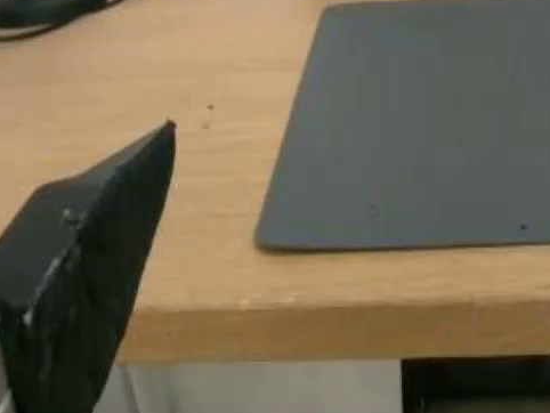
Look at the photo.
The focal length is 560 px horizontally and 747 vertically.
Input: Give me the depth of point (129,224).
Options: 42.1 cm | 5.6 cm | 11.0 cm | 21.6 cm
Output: 11.0 cm
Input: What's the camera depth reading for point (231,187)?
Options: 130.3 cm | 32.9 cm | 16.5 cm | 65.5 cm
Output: 32.9 cm
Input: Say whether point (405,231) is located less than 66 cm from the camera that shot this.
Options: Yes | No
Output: Yes
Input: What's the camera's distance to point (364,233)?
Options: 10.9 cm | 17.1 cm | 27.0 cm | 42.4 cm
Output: 27.0 cm
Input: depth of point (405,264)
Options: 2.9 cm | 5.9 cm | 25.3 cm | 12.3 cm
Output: 25.3 cm
